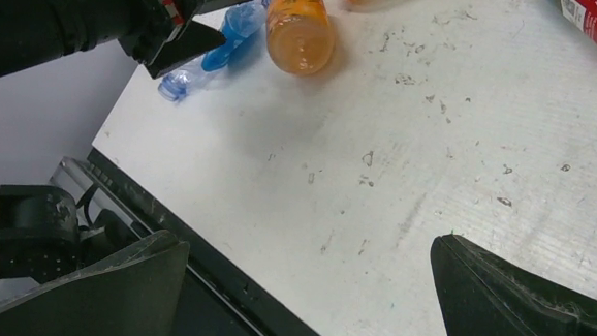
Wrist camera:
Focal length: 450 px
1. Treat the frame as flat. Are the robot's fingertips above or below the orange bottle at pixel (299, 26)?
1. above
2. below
2
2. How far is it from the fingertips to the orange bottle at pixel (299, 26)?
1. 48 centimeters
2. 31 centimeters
2
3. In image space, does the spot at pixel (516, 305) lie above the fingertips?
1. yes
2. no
2
